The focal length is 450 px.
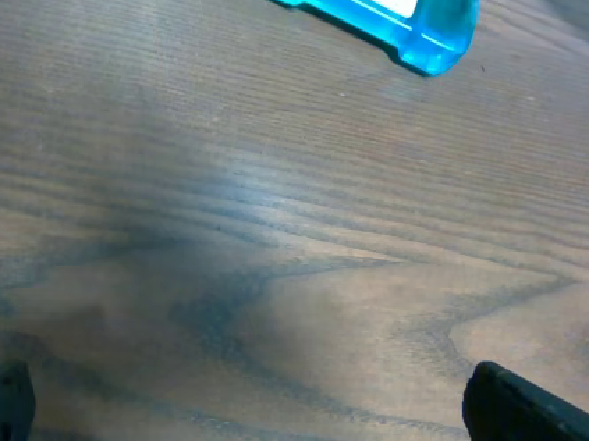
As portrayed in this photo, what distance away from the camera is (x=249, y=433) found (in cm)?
17.3

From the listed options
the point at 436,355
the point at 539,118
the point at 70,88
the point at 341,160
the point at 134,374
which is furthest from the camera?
the point at 539,118

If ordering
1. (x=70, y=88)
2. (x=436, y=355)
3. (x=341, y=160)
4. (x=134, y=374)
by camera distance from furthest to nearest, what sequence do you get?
(x=341, y=160) > (x=436, y=355) > (x=70, y=88) > (x=134, y=374)

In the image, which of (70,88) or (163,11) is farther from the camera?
(163,11)

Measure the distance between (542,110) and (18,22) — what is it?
12.50 inches

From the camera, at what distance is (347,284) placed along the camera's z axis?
0.703 feet

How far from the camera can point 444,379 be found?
21.5cm

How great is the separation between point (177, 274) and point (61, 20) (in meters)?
0.138

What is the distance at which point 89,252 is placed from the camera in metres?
0.174

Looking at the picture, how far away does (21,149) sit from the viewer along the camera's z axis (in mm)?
178

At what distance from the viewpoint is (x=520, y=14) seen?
356 mm

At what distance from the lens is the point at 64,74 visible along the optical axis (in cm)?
19.8

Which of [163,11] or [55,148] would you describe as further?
[163,11]

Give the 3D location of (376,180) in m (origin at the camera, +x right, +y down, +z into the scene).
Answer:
(0.042, -0.021, 0.244)

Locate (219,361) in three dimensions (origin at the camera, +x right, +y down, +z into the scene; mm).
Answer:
(-30, 56, 178)

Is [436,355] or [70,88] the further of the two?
[436,355]

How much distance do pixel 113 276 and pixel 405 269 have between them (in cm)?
13.9

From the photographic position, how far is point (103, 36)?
21.3 cm

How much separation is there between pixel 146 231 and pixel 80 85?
0.253ft

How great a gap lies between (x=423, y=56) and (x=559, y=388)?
192mm

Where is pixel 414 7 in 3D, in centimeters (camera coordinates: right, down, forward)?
(6.6, -11.8, 26.0)

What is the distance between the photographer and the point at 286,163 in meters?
0.226

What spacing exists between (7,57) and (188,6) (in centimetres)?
9.7
